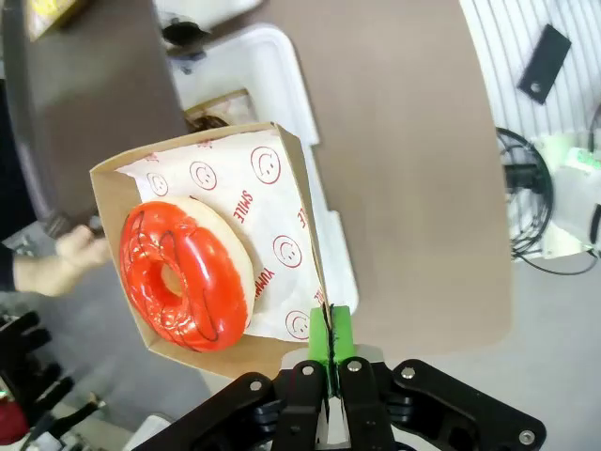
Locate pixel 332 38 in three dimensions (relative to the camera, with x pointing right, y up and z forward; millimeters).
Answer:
(46, 264, 416)

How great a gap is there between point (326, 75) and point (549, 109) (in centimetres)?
41.5

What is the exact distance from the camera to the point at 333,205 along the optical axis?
50.3 centimetres

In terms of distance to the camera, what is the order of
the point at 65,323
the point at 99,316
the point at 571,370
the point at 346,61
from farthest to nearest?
1. the point at 65,323
2. the point at 99,316
3. the point at 571,370
4. the point at 346,61

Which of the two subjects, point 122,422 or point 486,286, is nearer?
point 486,286

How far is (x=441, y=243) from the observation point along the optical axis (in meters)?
0.477

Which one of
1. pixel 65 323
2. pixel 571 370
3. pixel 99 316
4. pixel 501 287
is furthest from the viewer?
pixel 65 323

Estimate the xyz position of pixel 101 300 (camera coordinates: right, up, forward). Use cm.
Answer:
(-145.6, -51.4, 218.2)

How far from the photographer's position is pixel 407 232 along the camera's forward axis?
487mm

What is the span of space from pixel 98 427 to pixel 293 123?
15.556 ft

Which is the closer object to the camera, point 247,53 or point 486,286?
point 247,53

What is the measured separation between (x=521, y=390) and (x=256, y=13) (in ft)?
5.024

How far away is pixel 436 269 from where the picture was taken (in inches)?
19.42

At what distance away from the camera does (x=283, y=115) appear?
0.467m

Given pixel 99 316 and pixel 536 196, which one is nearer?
pixel 536 196

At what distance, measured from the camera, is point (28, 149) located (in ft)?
1.144

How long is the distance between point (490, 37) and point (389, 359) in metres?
0.609

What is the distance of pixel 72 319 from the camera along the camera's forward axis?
2.441 m

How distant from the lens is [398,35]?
392 mm

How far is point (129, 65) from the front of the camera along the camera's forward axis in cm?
27.3

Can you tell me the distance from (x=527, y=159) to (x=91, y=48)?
0.671 meters

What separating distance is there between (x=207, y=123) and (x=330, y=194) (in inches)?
8.39

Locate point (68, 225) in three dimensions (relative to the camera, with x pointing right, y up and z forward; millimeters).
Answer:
(-298, 7, 368)
